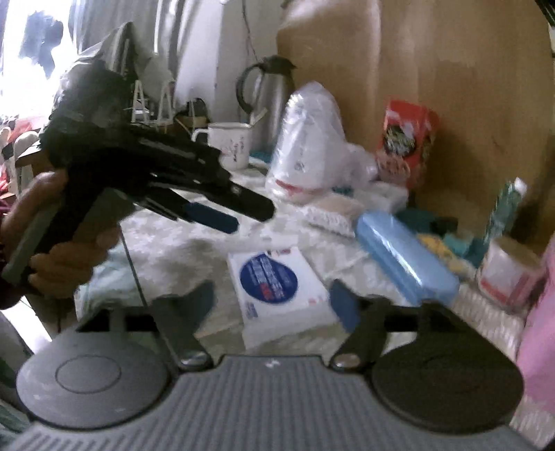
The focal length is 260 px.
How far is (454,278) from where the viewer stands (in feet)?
0.578

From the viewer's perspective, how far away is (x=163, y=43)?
82.5cm

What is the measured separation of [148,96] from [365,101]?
679 millimetres

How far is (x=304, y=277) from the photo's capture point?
21.5cm

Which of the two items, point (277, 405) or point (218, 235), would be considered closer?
point (277, 405)

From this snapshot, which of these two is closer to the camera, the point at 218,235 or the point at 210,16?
the point at 218,235

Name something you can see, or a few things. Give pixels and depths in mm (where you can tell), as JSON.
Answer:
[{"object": "blue round label", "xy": [280, 288], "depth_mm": 202}, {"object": "small tub", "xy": [509, 274]}, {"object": "steel kettle", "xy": [267, 94], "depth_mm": 566}]

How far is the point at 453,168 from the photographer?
0.401 meters

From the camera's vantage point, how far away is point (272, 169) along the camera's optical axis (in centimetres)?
36.8

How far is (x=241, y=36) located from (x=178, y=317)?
2.861 ft

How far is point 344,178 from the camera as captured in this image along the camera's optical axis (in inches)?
13.78

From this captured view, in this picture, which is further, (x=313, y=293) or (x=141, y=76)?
(x=141, y=76)

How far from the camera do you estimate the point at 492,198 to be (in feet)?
1.148

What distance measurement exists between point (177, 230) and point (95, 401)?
24.5 centimetres

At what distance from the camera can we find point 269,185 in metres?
0.376

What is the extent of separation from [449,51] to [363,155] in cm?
31.5

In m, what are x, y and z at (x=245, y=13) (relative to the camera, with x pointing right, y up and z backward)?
(-0.100, 0.689, -0.624)

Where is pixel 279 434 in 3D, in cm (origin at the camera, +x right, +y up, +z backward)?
(0.1, -3.7, -3.5)
